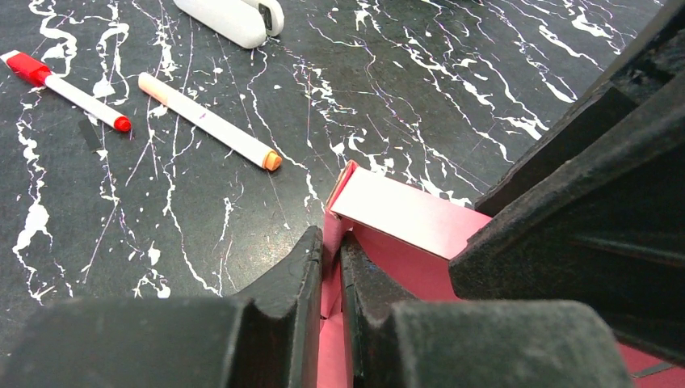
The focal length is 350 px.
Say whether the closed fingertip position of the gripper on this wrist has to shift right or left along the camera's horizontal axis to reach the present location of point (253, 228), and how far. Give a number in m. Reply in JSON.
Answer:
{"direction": "left", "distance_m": 0.043}

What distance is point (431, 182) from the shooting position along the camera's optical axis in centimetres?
22.0

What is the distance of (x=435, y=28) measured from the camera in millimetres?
323

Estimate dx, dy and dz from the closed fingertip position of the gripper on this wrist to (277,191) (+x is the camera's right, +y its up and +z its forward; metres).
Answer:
(-0.032, 0.021, 0.057)

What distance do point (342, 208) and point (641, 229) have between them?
0.070m

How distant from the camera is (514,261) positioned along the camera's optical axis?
8.2cm

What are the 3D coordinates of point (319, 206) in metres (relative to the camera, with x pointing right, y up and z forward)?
(-0.010, -0.005, 0.203)

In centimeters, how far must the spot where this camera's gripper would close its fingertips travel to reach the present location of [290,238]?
4.7

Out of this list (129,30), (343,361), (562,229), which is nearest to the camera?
(562,229)

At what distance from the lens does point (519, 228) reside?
0.075m

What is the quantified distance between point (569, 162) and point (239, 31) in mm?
268

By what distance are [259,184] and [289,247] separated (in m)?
0.046

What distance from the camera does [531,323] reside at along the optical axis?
32 millimetres

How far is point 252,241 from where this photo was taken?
0.188 metres

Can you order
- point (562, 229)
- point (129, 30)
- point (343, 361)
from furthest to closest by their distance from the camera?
1. point (129, 30)
2. point (343, 361)
3. point (562, 229)

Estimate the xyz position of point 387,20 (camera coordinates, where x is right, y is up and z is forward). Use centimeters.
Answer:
(4.8, 16.5, 32.4)

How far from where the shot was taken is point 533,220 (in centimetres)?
7.2

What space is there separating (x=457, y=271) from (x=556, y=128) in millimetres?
47

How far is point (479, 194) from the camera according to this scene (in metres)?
0.218

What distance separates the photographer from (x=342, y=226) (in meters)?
0.119

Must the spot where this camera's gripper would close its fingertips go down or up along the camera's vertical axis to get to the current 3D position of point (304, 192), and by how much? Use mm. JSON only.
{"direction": "up", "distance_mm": 20}

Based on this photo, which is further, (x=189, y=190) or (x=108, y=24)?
(x=108, y=24)

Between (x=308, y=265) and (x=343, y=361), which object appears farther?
(x=343, y=361)

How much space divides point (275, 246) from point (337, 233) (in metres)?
0.077

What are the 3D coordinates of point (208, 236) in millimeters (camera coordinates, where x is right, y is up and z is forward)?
(-68, -21, 187)

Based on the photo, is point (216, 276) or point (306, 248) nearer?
point (306, 248)
